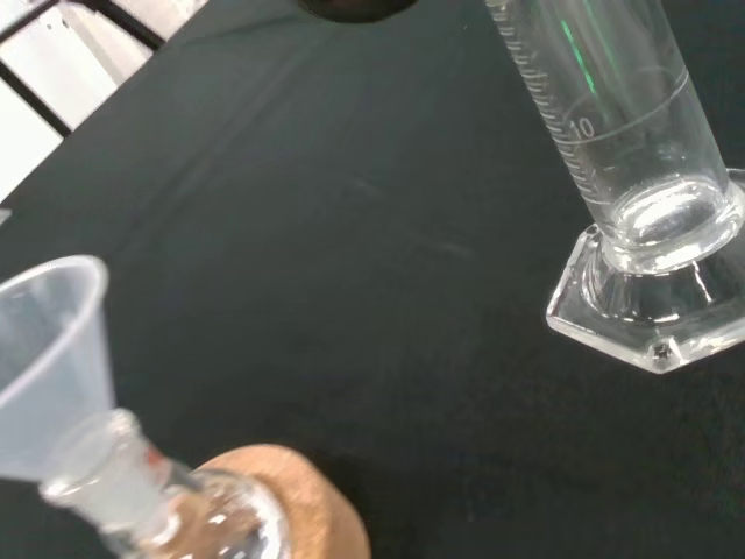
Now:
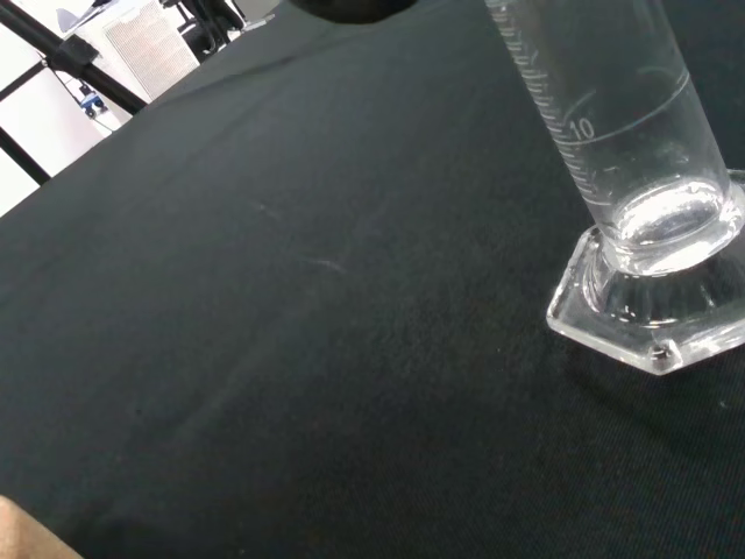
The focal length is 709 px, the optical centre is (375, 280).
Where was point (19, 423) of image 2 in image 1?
[196, 376]
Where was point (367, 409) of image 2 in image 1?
[534, 376]
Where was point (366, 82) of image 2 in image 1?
[426, 55]
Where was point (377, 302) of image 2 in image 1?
[513, 286]
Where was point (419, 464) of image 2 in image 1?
[592, 418]
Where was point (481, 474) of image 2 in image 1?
[643, 426]
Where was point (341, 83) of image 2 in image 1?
[399, 52]
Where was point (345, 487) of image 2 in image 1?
[535, 434]
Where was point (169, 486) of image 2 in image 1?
[378, 431]
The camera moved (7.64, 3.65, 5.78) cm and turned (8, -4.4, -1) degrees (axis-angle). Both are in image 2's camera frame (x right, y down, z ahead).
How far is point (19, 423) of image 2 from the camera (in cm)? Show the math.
Same point in image 1: (196, 376)
Lens distortion: small
Without the rotation = (196, 376) rotated by (-8, 4.4, 1) degrees = (246, 474)
Parallax in x = 246 - 19 = 227 px
Pixels from centre = 246 - 375 = -129 px
Depth = (focal length * move right - pixels from centre * move ahead) / parallax = (709 * 7.64 - (-129) * 5.78) / 227 = (5416.76 - (-745.62)) / 227 = 6162.38 / 227 = 27.1 cm
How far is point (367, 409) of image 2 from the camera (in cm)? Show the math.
Same point in image 1: (534, 376)
Lens distortion: small
Without the rotation = (534, 376) rotated by (-8, 4.4, 1) degrees = (595, 486)
Parallax in x = 595 - 367 = 228 px
Pixels from centre = 595 - 375 = 220 px
Depth = (focal length * move right - pixels from centre * move ahead) / parallax = (709 * 7.64 - 220 * 5.78) / 228 = (5416.76 - 1271.6) / 228 = 4145.16 / 228 = 18.2 cm
